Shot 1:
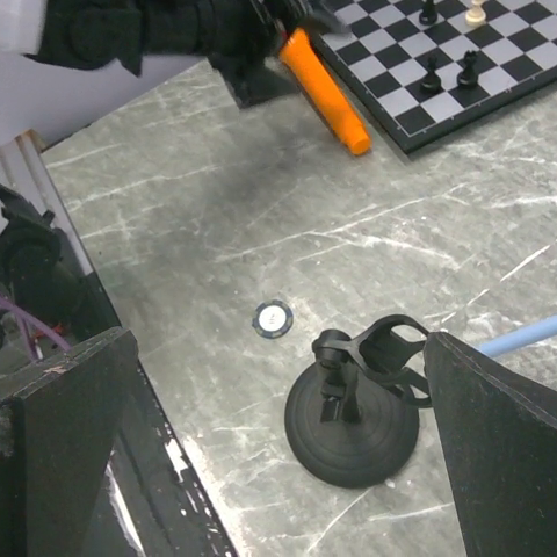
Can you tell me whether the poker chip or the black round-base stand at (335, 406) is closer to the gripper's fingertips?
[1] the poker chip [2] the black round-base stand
2
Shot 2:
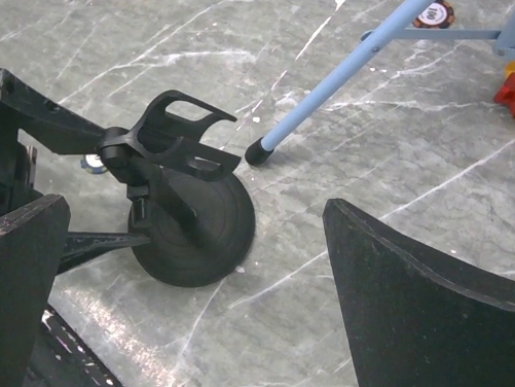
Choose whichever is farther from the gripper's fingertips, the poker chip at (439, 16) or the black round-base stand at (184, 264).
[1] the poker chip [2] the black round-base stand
1
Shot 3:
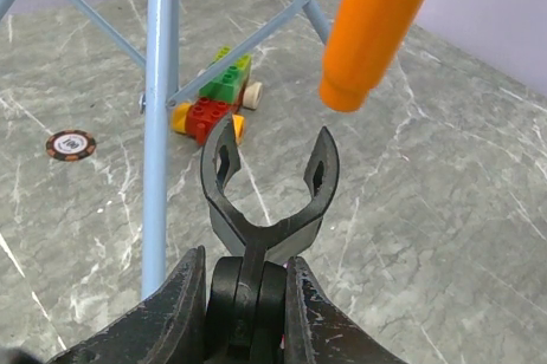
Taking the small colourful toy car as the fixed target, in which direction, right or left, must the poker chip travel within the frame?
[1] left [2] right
2
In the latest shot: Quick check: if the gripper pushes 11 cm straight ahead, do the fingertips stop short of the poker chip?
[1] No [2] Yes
2
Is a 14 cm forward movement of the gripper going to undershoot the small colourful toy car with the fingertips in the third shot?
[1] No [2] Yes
2
